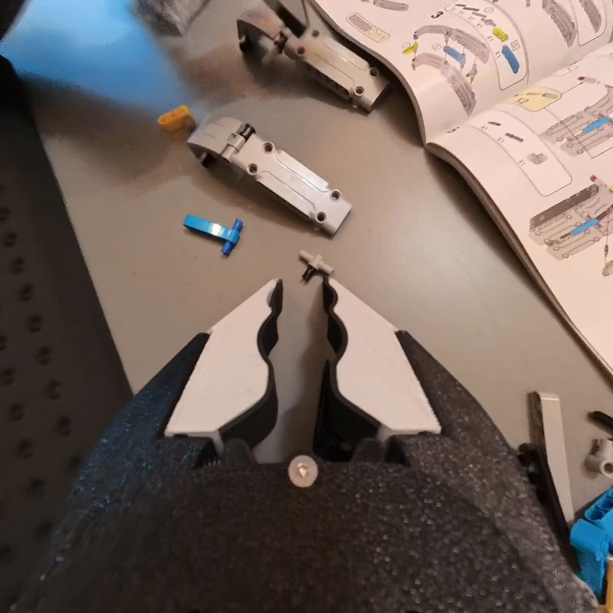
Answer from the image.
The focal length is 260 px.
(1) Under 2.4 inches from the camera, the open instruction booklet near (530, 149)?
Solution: nope
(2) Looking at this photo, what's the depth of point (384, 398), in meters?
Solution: around 0.070 meters
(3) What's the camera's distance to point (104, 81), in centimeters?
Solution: around 21.3 centimeters
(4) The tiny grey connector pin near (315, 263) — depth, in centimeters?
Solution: around 15.3 centimeters
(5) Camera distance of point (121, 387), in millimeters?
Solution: around 153 millimeters
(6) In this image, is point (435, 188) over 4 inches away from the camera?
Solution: yep
